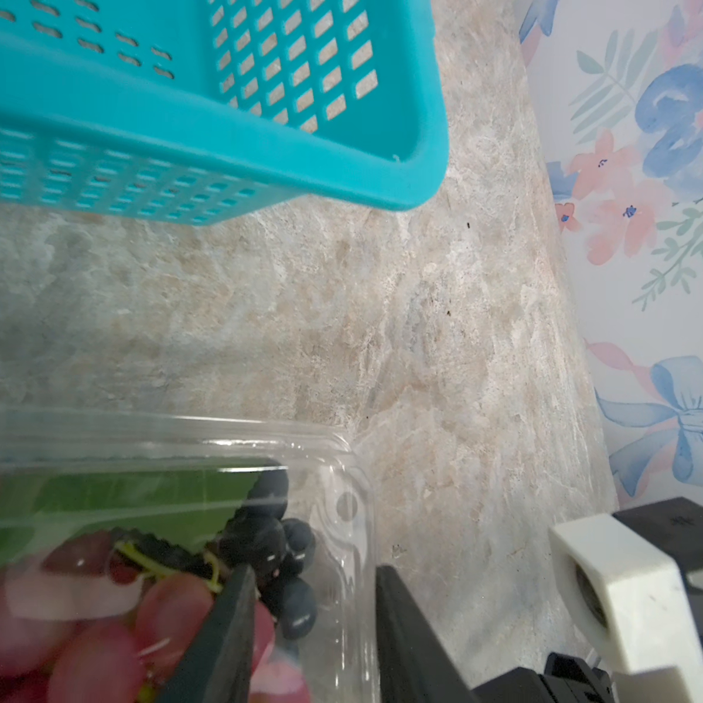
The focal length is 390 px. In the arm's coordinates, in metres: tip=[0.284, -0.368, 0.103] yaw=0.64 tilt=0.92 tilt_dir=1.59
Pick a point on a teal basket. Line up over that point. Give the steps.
Teal basket: pixel (174, 111)
Where the gripper would land: (188, 530)
Offset right in the image ≈ -0.047 m
Offset up in the image ≈ 0.085 m
Image right, in the arm's axes = (cos(yaw), sin(yaw)) = (cos(0.64), sin(0.64)) = (0.802, 0.597)
Image up, in the arm's axes = (-sin(yaw), cos(yaw)) = (-0.597, 0.802)
Move = offset right × image right + offset up × image up = -0.047 × (0.802, 0.597) + 0.085 × (-0.597, 0.802) = (-0.088, 0.040) m
New position = tip + move = (0.284, -0.368) + (-0.088, 0.040) = (0.196, -0.328) m
Length of the move = √((-0.088)² + 0.040²) = 0.097 m
Lined up already (within 0.02 m)? 0.097 ≥ 0.02, so no
